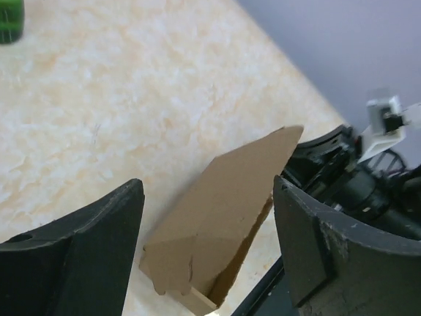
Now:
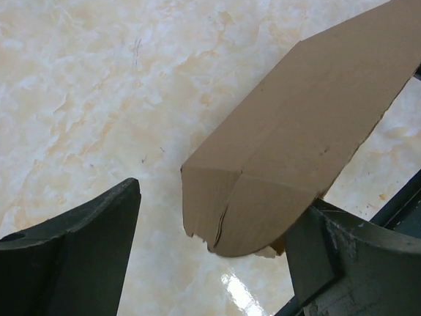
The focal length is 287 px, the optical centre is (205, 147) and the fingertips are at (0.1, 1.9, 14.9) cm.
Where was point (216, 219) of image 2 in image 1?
[185, 267]
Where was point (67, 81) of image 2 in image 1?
[28, 145]
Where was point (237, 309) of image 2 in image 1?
out of view
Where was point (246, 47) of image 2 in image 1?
[180, 147]
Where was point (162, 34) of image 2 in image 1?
[119, 124]
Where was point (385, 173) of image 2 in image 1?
[266, 250]
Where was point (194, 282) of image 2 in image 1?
out of view
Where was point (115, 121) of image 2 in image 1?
[69, 187]
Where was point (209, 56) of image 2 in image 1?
[153, 148]
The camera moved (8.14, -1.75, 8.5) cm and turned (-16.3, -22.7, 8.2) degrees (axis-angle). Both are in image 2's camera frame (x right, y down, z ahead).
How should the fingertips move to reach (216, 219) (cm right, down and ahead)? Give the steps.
Same point in image 1: (185, 267)
Lens distortion: small
Corrected for the turn = (185, 267) rotated by (16.3, 22.7, -8.2) degrees = (311, 176)
Shift in x = 311 - 216 = 95 px
Pixels from centre = 311 - 205 = 106 px
Depth = (focal length * move right - pixels from centre * move ahead) / shift = (287 * 8.14 - 106 * 8.5) / 95 = (2336.18 - 901) / 95 = 1435.18 / 95 = 15.1 cm
Right of the camera = (x - centre x) * depth / focal length = (216 - 205) * 15.1 / 287 = 0.6 cm
Down from the camera = (y - centre y) * depth / focal length = (219 - 147) * 15.1 / 287 = 3.8 cm
From the fingertips = (right, down, depth) - fingertips = (0.6, 3.8, 15.1) - (0.1, 1.9, 14.9) = (0.5, 1.9, 0.2) cm
Is that point where the fingertips would close? maybe
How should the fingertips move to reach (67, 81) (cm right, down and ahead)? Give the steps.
Same point in image 1: (28, 145)
Lens distortion: small
Corrected for the turn = (28, 145) rotated by (16.3, 22.7, -8.2) degrees = (153, 82)
Shift in x = 153 - 67 = 86 px
Pixels from centre = 153 - 205 = -52 px
Depth = (focal length * move right - pixels from centre * move ahead) / shift = (287 * 8.14 - (-52) * 8.5) / 86 = (2336.18 - (-442)) / 86 = 2778.18 / 86 = 32.3 cm
Right of the camera = (x - centre x) * depth / focal length = (67 - 205) * 32.3 / 287 = -15.5 cm
Down from the camera = (y - centre y) * depth / focal length = (81 - 147) * 32.3 / 287 = -7.4 cm
From the fingertips = (right, down, depth) - fingertips = (-15.5, -7.4, 32.3) - (0.1, 1.9, 14.9) = (-15.6, -9.3, 17.4) cm
Is that point where the fingertips would close? no
